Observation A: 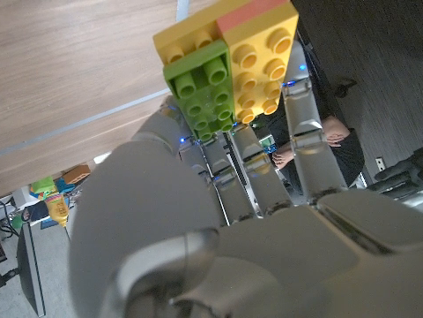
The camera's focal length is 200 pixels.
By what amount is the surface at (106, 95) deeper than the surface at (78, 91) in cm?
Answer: 5.0 centimeters
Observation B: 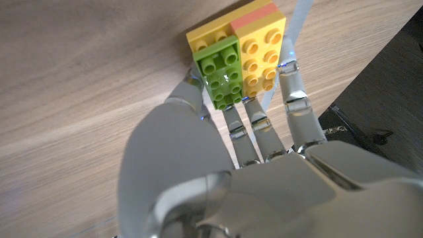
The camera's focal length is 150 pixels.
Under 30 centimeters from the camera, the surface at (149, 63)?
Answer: yes
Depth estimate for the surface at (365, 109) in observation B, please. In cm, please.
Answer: 139.5 centimeters
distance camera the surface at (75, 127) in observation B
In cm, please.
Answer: 14.6 centimeters
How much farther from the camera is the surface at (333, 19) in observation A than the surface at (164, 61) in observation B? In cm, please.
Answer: 143.2 centimeters
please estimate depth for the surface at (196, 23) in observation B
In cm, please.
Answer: 11.5 centimeters
